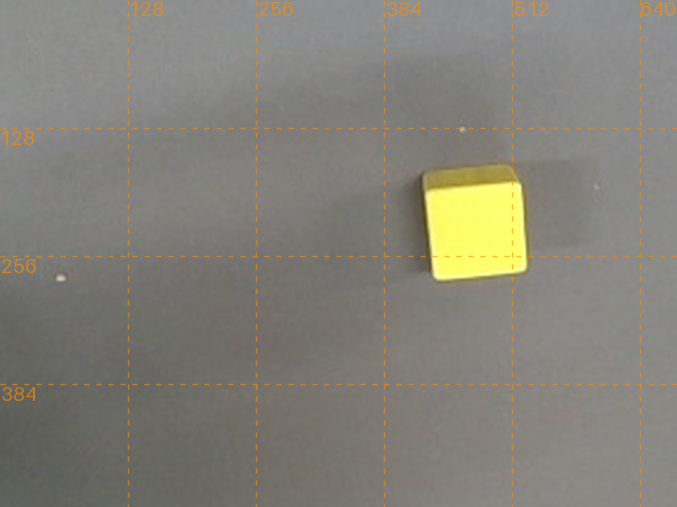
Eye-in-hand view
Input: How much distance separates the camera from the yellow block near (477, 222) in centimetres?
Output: Roughly 46.7 centimeters.
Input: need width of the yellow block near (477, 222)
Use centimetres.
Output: Roughly 5.2 centimeters.
